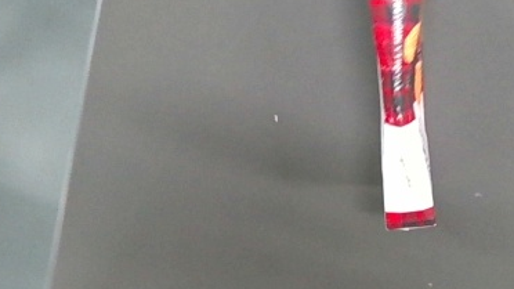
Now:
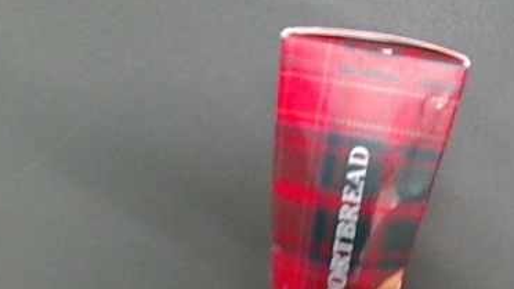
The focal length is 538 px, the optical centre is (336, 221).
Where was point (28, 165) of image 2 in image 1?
[224, 47]
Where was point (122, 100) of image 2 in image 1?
[266, 1]
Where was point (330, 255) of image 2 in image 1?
[393, 20]
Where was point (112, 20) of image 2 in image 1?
out of view
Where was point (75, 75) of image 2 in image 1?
out of view
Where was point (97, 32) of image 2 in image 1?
out of view
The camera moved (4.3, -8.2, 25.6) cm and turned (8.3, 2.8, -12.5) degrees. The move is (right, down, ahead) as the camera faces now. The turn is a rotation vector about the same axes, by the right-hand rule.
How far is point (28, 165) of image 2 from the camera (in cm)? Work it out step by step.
Same point in image 1: (224, 47)
Lens distortion: small
With the camera's turn undone = (224, 47) rotated by (-8.3, -2.8, 12.5) degrees = (232, 106)
Parallax in x = 232 - 28 = 204 px
Pixels from centre = 232 - 336 = -104 px
Depth = (focal length * move right - pixels from centre * move ahead) / parallax = (538 * 4.3 - (-104) * 25.6) / 204 = (2313.4 - (-2662.4)) / 204 = 4975.8 / 204 = 24.4 cm
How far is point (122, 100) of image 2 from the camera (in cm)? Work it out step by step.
Same point in image 1: (266, 1)
Lens distortion: small
With the camera's turn undone = (266, 1) rotated by (-8.3, -2.8, 12.5) degrees = (282, 74)
Parallax in x = 282 - 122 = 160 px
Pixels from centre = 282 - 336 = -54 px
Depth = (focal length * move right - pixels from centre * move ahead) / parallax = (538 * 4.3 - (-54) * 25.6) / 160 = (2313.4 - (-1382.4)) / 160 = 3695.8 / 160 = 23.1 cm
